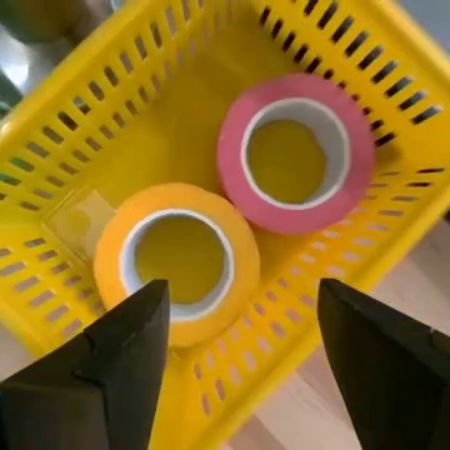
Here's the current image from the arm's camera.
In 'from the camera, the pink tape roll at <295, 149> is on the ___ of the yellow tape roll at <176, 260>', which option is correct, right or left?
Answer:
right
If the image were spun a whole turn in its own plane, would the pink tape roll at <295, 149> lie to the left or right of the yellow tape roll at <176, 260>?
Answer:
right
